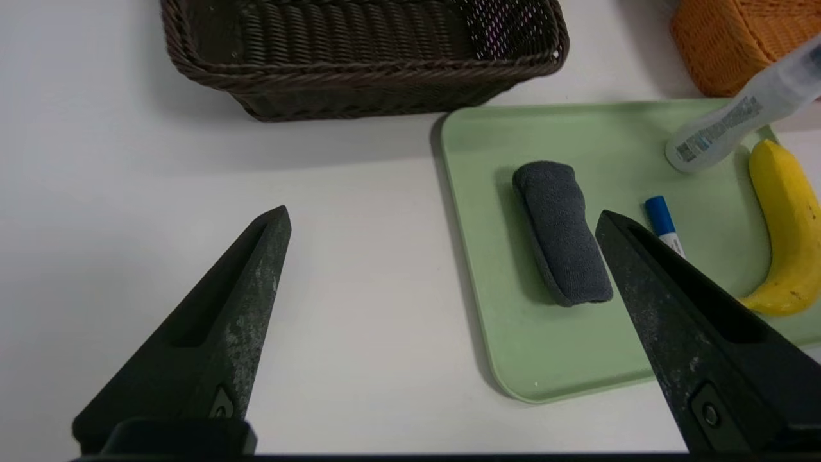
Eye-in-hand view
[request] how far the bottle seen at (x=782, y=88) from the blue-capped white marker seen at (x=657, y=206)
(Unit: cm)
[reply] It comes to 12.4 centimeters.
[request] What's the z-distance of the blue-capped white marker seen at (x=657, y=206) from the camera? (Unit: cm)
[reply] I'd say 38.7 centimeters.
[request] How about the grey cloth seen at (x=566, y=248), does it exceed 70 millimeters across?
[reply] No.
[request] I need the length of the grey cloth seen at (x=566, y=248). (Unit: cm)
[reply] Best guess, 12.3 centimeters.
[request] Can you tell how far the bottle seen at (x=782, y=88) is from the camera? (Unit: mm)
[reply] It's roughly 319 millimeters from the lens.
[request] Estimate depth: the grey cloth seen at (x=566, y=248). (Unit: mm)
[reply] 326 millimeters, roughly.
